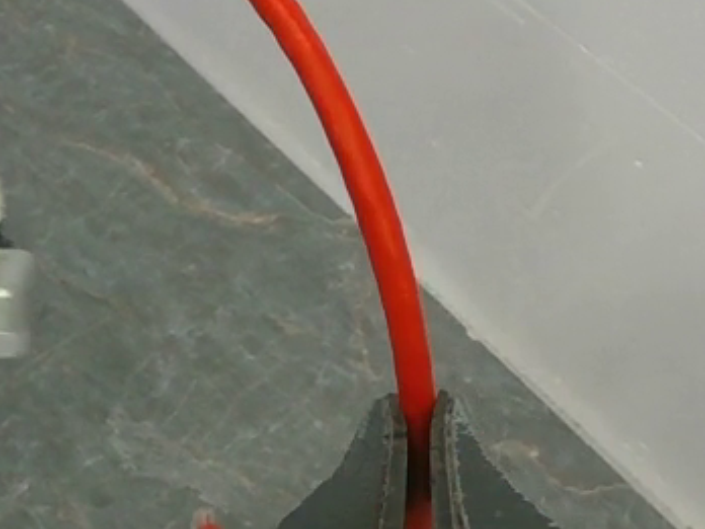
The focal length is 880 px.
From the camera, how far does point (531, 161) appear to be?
0.60m

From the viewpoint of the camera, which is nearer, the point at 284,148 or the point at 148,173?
the point at 148,173

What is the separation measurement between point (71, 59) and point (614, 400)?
538mm

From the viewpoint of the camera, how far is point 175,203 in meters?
0.70

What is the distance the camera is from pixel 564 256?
24.22 inches

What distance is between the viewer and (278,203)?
28.67 inches

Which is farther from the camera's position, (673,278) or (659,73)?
(673,278)

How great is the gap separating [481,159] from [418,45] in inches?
3.69

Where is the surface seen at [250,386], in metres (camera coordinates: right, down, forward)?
(-0.068, 0.083, 0.599)

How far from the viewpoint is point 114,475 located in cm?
53.2

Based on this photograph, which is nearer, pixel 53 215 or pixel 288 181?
pixel 53 215

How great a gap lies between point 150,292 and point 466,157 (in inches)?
9.74

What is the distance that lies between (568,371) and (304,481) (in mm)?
221

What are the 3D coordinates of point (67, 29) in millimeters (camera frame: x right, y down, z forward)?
(-251, -208, 816)

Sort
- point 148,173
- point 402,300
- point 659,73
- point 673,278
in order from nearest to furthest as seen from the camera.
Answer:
point 402,300 < point 659,73 < point 673,278 < point 148,173

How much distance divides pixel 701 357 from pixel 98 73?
0.55 m

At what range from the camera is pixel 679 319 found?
1.855ft

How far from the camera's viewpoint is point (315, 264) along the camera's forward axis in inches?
27.19

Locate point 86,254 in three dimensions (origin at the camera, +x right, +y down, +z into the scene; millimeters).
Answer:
(-188, -6, 644)

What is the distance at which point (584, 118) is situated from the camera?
22.20 inches

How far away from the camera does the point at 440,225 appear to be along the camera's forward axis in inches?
27.21

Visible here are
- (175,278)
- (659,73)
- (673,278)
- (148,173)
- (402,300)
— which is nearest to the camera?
(402,300)

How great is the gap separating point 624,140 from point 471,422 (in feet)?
0.73
